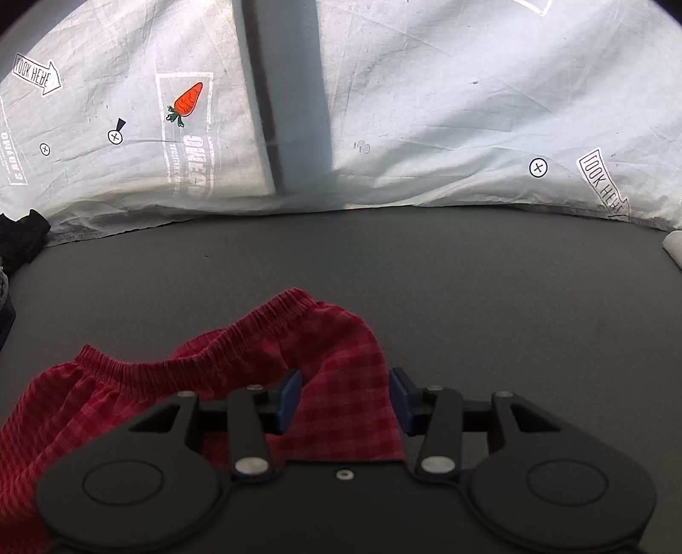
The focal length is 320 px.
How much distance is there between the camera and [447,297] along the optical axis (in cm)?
26.4

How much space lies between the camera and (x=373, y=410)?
0.501ft

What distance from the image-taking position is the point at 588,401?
0.594 ft

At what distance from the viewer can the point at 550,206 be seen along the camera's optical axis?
34.4 cm

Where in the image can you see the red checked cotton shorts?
(341, 362)

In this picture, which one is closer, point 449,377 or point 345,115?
point 449,377

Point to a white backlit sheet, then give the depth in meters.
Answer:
(448, 107), 0.283 meters

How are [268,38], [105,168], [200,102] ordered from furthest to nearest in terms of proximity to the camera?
1. [105,168]
2. [200,102]
3. [268,38]

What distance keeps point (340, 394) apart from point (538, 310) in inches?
7.82

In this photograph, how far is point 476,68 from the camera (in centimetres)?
24.4

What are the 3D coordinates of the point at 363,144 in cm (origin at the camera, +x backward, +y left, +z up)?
(-32.5, -1.7, 16.8)

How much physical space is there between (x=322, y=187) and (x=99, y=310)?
306 mm

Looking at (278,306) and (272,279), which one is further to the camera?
(272,279)

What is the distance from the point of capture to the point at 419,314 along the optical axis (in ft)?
0.833

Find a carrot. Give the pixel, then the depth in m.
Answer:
(188, 100), 0.289 m

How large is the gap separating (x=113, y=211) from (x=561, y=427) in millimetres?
579

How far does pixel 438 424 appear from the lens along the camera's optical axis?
7.3 cm

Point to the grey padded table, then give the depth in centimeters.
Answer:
[512, 298], 25.8 centimeters

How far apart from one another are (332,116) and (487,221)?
21.1 centimetres

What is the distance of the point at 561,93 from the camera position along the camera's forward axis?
0.243 metres

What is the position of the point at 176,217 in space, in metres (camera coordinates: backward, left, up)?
(-0.386, 0.238, 0.109)
